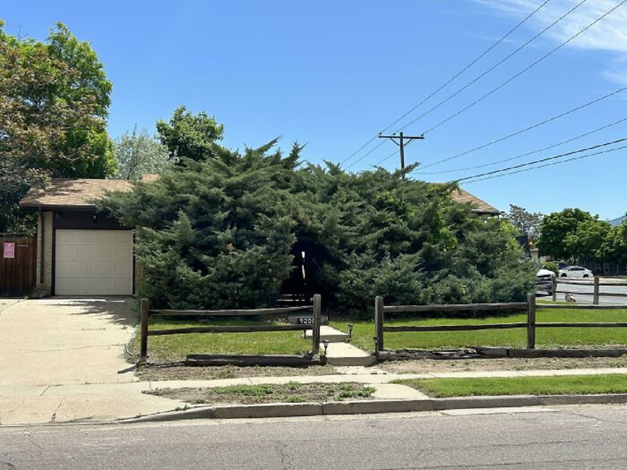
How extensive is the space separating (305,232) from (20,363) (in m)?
9.50

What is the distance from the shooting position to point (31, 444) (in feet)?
21.4

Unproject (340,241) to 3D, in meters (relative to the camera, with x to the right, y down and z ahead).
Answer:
(0.81, 0.20, 18.66)

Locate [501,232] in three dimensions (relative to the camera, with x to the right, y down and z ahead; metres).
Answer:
(6.48, -0.08, 21.31)

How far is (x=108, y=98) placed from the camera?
33.3 meters

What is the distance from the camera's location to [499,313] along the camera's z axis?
18875mm

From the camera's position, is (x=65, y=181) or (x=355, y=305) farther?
(x=65, y=181)

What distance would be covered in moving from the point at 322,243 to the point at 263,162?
335cm

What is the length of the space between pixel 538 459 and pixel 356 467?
5.88ft

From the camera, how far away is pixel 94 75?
32.7 meters

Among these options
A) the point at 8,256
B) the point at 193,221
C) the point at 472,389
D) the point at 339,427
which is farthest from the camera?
the point at 8,256

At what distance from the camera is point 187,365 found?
35.4 ft

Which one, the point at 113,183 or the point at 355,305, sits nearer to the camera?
the point at 355,305

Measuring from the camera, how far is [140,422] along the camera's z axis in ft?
25.1

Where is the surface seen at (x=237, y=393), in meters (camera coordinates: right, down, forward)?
(-1.08, 2.27, 8.88)

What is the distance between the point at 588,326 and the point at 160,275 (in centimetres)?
1048

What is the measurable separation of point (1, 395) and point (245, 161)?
11.5m

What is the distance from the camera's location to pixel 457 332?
15.2m

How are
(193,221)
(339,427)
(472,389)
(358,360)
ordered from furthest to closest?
(193,221)
(358,360)
(472,389)
(339,427)

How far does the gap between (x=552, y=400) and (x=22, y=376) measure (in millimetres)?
8193

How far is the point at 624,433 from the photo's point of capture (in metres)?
7.05

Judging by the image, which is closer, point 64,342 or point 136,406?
point 136,406

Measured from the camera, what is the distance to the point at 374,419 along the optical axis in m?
7.98
